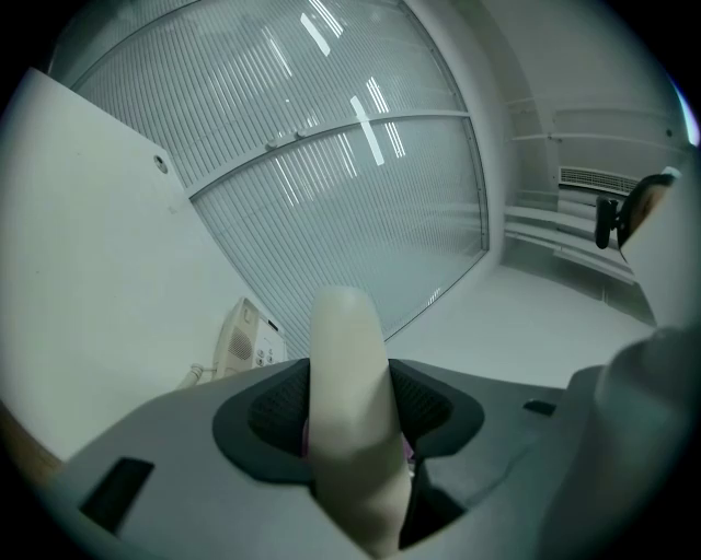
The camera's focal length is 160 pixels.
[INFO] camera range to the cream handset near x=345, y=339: 99 millimetres
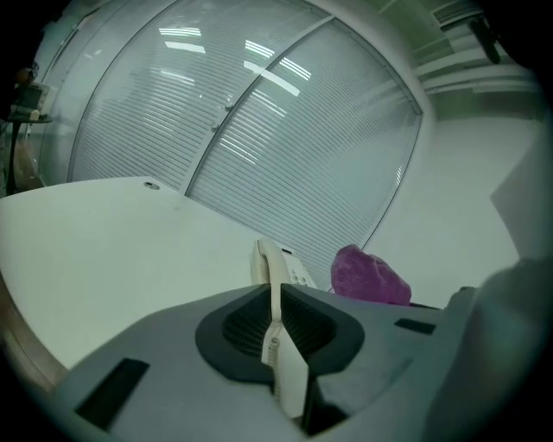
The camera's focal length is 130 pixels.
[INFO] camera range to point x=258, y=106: 479 millimetres
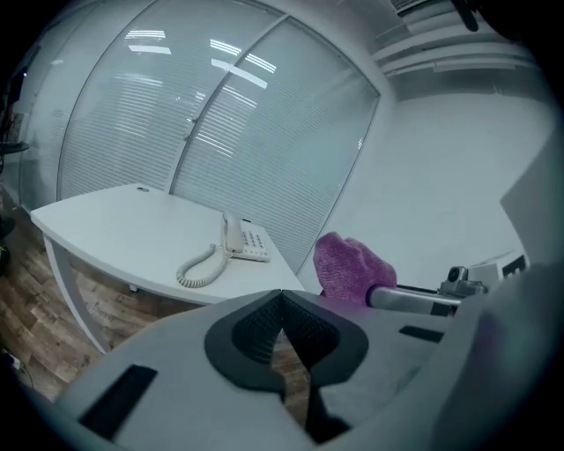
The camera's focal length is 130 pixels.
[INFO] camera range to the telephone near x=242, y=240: 406 millimetres
